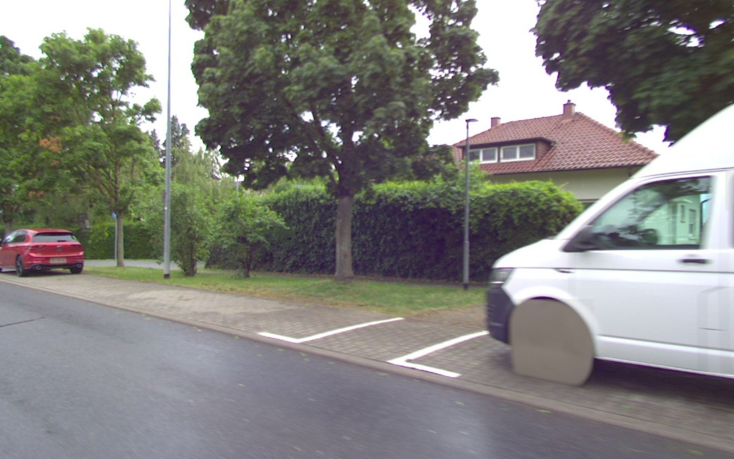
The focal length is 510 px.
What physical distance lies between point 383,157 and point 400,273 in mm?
7453

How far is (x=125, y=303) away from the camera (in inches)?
385

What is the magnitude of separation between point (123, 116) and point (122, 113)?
0.50 meters

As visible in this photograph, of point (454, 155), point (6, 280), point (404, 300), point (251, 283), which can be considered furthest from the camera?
point (6, 280)

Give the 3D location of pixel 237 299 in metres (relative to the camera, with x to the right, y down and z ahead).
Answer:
(-2.58, 1.37, 10.18)

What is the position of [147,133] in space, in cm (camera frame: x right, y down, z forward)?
(-910, -388, 2104)

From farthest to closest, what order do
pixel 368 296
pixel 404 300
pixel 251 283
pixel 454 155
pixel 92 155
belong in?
1. pixel 92 155
2. pixel 251 283
3. pixel 454 155
4. pixel 368 296
5. pixel 404 300

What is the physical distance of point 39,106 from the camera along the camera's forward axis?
60.6 feet

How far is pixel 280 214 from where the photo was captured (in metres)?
15.8

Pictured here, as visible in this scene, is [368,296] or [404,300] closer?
[404,300]

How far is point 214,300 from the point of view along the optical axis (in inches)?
398

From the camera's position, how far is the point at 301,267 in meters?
19.1

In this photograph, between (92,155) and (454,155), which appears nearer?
(454,155)

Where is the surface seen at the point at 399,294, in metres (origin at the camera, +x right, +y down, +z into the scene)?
(0.70, 1.36, 11.00)

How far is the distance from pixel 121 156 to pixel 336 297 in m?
12.5

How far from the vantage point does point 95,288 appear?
40.1ft

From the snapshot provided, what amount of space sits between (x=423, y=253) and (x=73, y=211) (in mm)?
29422

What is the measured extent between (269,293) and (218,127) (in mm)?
3647

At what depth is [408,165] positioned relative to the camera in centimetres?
904

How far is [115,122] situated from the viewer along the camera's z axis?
19.6m

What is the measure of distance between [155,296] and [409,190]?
25.9 feet

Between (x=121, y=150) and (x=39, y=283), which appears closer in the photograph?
(x=39, y=283)

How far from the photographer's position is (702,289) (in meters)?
3.95
